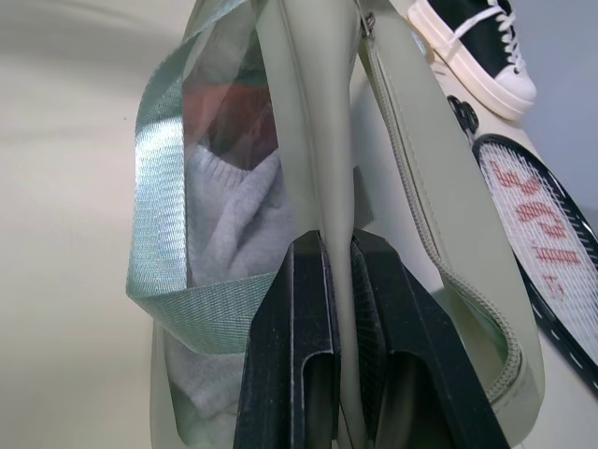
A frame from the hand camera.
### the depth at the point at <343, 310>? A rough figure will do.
0.07m

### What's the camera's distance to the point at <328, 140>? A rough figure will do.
0.09m

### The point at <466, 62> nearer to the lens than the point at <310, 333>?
no

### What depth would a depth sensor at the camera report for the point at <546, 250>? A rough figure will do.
0.46m

